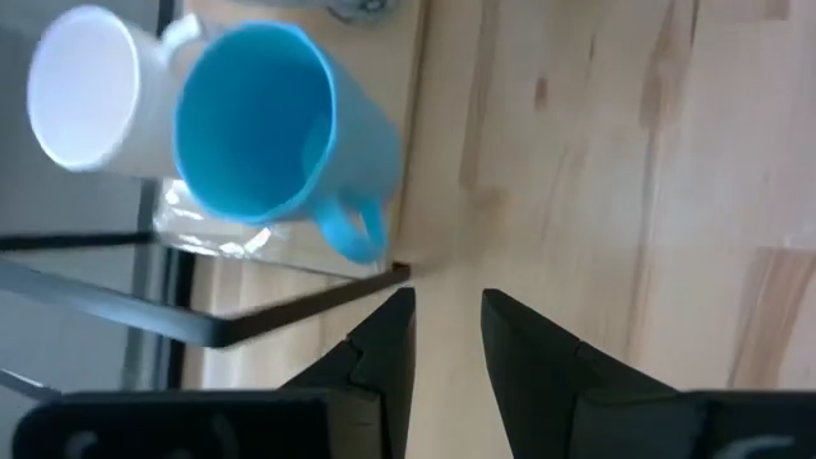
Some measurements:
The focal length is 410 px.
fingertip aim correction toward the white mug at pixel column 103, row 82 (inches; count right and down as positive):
(-6.9, -2.2)
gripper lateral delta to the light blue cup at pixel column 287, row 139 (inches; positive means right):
-3.2
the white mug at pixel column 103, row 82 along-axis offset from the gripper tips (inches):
5.4
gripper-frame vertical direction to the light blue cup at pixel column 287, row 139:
up
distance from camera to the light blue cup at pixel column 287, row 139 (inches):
9.3
